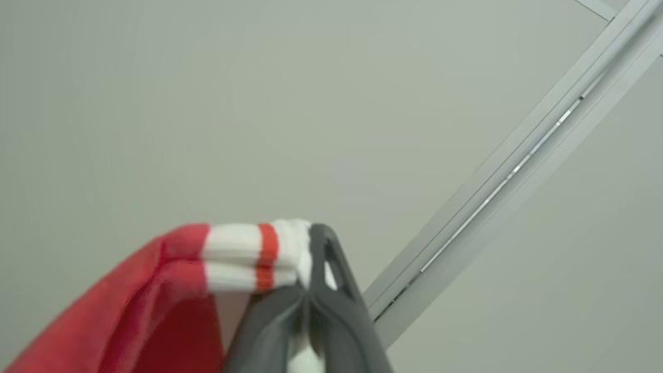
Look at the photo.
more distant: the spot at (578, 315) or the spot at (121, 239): The spot at (121, 239)
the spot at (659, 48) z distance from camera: 573 mm
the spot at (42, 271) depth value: 605 mm
